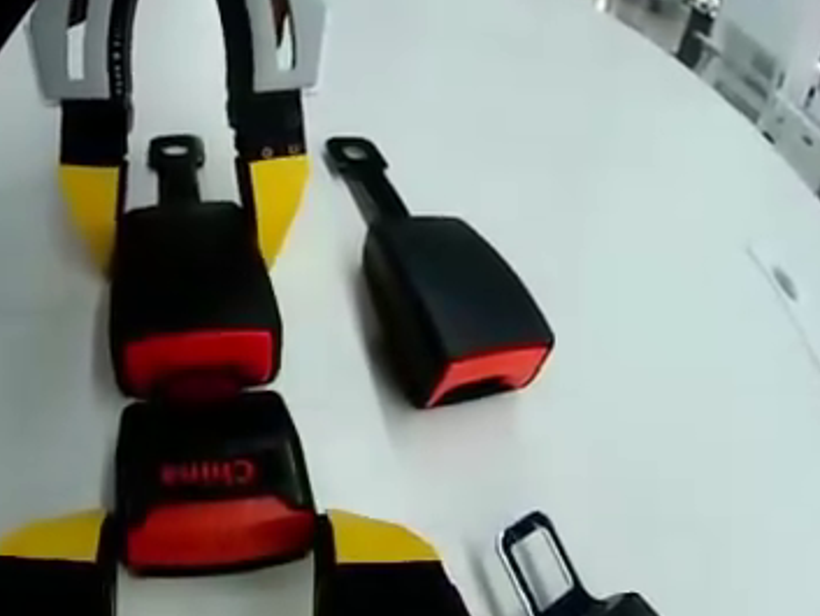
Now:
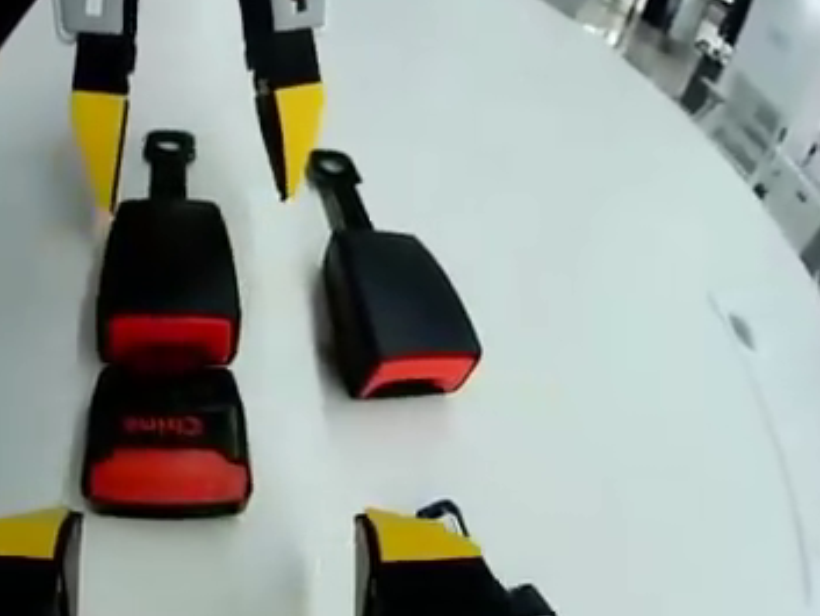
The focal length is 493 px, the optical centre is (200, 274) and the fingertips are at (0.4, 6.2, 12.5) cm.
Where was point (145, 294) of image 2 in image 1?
[165, 312]
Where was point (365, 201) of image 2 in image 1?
[393, 188]
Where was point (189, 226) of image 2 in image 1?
[207, 231]
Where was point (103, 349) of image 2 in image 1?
[123, 380]
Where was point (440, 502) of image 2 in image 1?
[530, 515]
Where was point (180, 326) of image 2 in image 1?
[209, 343]
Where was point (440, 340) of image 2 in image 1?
[508, 332]
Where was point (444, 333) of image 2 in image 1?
[512, 324]
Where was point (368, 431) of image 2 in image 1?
[438, 441]
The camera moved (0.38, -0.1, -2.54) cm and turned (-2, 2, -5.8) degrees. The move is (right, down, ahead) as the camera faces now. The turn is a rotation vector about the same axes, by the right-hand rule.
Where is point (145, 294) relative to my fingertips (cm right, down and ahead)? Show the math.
In image 1: (165, 312)
Lens distortion: small
Corrected for the turn = (165, 312) rotated by (2, -2, 5.8) degrees = (145, 290)
Parallax in y = 290 − 294 = -4 px, too small to triangulate
Depth ≈ 16.4 cm
Right of the camera = (x − centre x) × depth / focal length = (145 − 200) × 16.4 / 493 = -1.8 cm
Down from the camera = (y − centre y) × depth / focal length = (294 − 274) × 16.4 / 493 = 0.7 cm
From the fingertips = (right, down, depth) − fingertips = (-1.8, 0.7, 16.4) − (0.4, 6.2, 12.5) = (-2.2, -5.5, 3.9) cm
Between the fingers? no
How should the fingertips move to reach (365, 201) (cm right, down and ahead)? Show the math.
In image 1: (393, 188)
Lens distortion: too large to triangulate
Depth ≈ 25.7 cm
Right of the camera ≈ 9.1 cm
Down from the camera ≈ -4.0 cm
From the fingertips = (right, down, depth) − fingertips = (9.1, -4.0, 25.7) − (0.4, 6.2, 12.5) = (8.7, -10.2, 13.2) cm
Between the fingers? no
